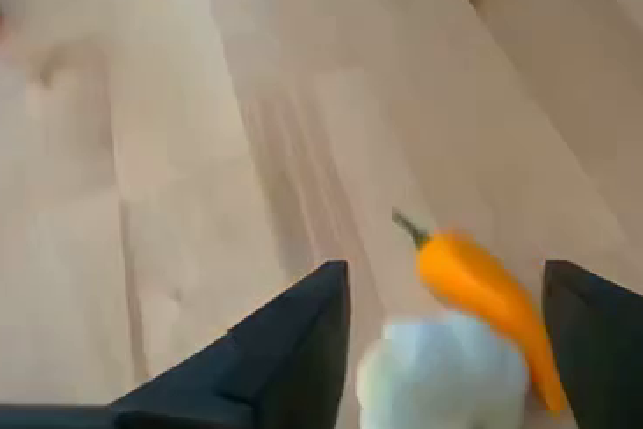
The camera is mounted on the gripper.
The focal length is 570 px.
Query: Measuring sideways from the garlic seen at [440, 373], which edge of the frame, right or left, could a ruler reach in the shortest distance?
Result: Right
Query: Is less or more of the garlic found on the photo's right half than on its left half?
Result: More
